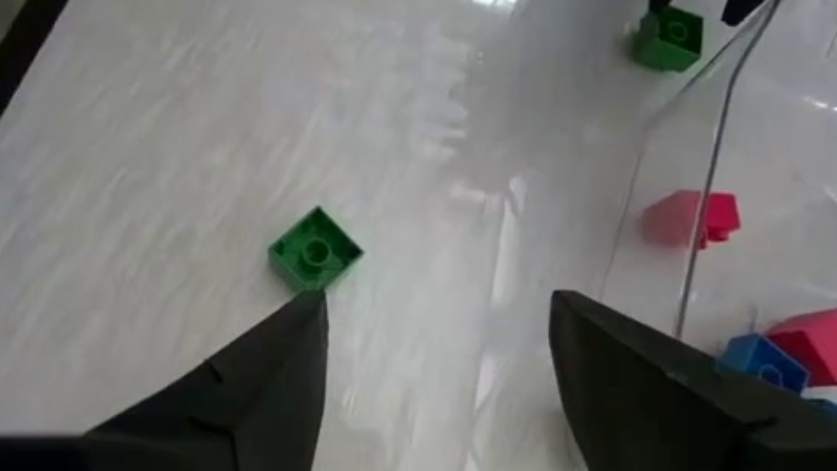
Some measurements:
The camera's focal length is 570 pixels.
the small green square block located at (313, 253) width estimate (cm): 3.6
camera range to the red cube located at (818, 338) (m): 0.287
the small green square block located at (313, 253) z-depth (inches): 10.7
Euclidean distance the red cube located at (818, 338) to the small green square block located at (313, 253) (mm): 259
